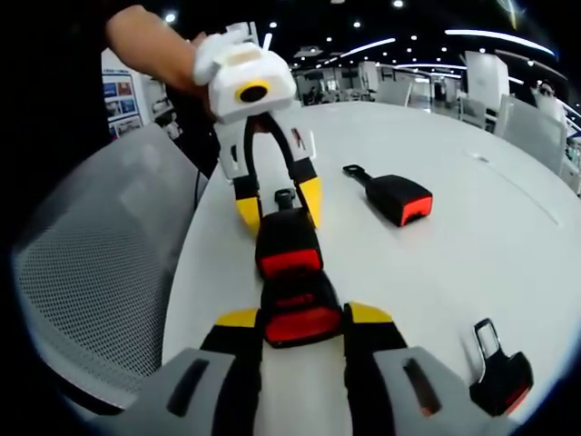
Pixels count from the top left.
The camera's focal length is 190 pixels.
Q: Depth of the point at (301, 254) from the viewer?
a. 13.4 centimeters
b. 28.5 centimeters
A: a. 13.4 centimeters
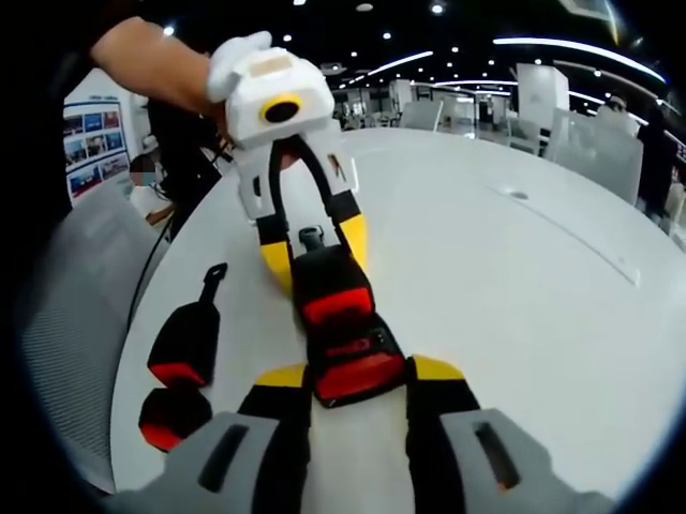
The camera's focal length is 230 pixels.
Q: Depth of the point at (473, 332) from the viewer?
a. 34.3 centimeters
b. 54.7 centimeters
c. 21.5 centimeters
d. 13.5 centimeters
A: d. 13.5 centimeters
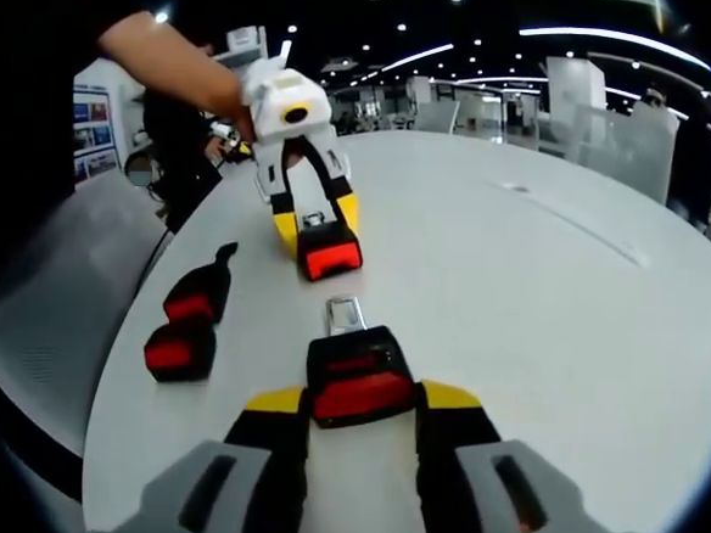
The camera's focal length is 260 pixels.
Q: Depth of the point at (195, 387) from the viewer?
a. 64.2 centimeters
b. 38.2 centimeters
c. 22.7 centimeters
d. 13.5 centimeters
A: d. 13.5 centimeters
